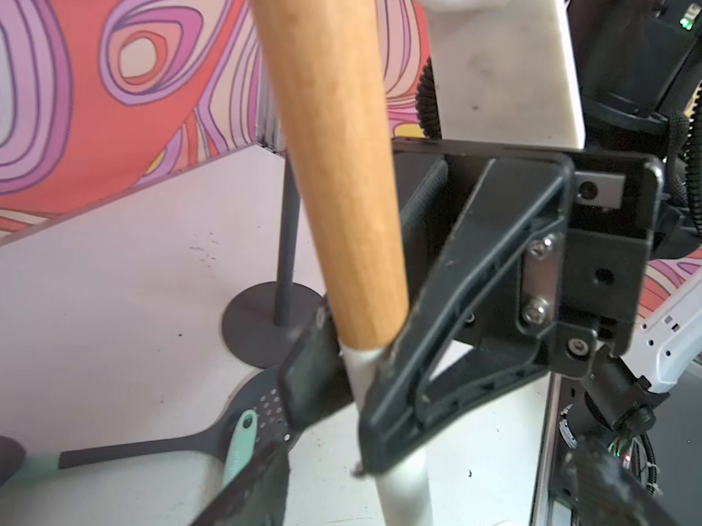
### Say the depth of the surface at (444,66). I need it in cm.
Maybe 12.4 cm.

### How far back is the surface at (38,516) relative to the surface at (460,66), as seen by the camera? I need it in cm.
Approximately 27.1 cm.

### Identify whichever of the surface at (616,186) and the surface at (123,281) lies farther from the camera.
The surface at (123,281) is more distant.

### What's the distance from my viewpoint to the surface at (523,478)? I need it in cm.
45.4 cm.

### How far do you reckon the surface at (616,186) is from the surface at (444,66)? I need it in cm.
I'd say 6.6 cm.

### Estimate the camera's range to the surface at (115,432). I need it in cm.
Roughly 44.6 cm from the viewpoint.

